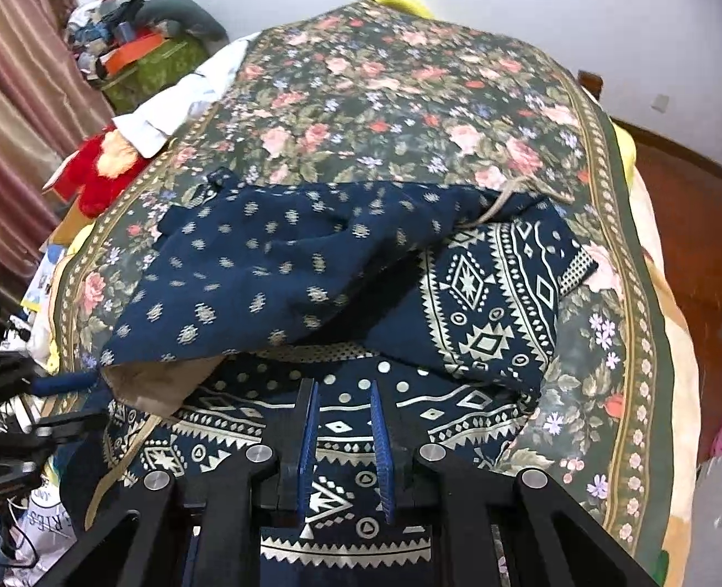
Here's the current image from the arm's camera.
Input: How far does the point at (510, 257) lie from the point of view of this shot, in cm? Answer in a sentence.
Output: The z-distance from the camera to the point at (510, 257) is 25.3 centimetres.
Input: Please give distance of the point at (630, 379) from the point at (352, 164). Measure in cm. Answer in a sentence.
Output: From the point at (630, 379) to the point at (352, 164) it is 34.7 centimetres.
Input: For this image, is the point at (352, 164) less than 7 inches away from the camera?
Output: No
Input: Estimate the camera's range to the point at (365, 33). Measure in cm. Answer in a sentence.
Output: The point at (365, 33) appears at a camera distance of 56.5 centimetres.
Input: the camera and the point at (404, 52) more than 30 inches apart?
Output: No
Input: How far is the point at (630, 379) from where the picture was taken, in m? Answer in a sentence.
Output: The point at (630, 379) is at a depth of 0.194 metres.
